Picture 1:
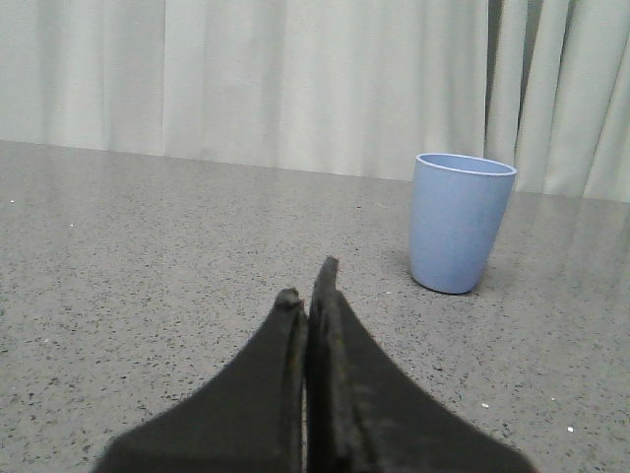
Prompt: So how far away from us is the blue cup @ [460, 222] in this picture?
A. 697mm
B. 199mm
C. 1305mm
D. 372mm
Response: D

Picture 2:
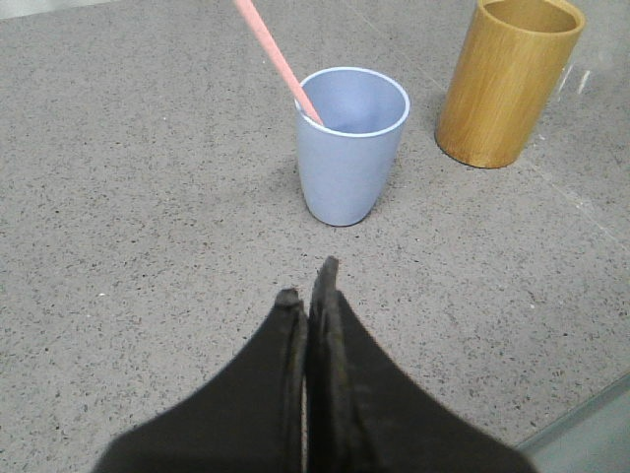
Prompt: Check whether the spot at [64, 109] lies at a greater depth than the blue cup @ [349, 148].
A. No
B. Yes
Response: B

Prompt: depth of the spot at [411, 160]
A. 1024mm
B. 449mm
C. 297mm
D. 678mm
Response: B

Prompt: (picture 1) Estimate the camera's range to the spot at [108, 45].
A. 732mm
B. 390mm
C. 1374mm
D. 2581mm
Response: A

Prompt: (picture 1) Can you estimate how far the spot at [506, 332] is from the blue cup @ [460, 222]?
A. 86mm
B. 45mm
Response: A

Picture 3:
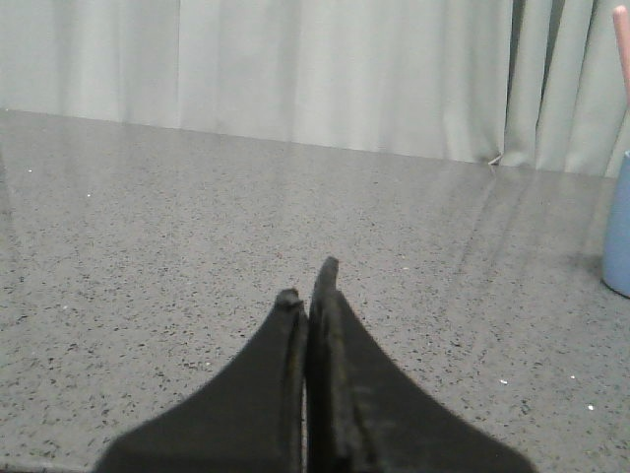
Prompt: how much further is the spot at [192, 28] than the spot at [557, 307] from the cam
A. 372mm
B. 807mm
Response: A

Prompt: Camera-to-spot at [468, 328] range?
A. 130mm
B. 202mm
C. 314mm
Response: C

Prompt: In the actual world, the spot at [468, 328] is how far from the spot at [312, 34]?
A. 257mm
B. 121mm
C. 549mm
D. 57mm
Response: C

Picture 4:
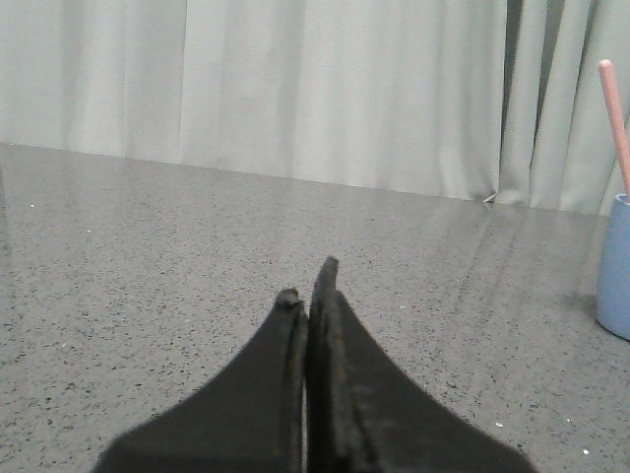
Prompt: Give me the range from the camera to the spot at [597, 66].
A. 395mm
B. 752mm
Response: B

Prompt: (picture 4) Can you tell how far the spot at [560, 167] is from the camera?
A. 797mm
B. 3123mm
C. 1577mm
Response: A

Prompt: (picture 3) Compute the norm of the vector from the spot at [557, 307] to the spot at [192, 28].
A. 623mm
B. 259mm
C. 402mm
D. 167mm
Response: A

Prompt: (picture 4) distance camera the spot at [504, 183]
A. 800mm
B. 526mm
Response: A

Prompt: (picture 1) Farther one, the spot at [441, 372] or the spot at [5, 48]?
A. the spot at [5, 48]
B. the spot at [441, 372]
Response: A

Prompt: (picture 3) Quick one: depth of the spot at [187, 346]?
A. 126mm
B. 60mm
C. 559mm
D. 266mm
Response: D

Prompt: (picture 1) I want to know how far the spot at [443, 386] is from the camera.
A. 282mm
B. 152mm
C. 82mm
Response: A

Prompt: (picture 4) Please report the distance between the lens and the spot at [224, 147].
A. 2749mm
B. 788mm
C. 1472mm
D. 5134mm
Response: B

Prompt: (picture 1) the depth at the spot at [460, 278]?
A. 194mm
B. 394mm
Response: B

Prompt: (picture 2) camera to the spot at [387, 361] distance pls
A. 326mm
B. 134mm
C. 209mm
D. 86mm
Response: D

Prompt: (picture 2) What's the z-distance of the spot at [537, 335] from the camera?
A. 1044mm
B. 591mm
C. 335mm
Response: C

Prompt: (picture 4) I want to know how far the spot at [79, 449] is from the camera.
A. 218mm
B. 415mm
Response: A

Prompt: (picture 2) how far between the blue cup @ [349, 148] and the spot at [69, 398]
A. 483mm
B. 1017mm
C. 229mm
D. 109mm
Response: C

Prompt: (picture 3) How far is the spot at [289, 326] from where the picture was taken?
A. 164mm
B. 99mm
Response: B

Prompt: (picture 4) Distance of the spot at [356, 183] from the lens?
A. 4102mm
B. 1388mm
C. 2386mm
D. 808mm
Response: D

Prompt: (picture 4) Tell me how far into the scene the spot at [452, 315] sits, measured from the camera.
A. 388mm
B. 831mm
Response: A

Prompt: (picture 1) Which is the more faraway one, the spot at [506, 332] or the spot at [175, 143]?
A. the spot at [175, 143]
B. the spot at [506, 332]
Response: A

